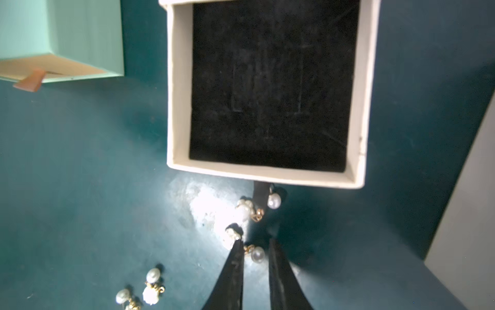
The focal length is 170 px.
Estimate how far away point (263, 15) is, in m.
0.081
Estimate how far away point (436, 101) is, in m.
0.082
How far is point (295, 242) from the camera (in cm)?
10.1
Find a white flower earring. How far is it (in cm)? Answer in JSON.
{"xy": [153, 288], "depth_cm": 12.3}
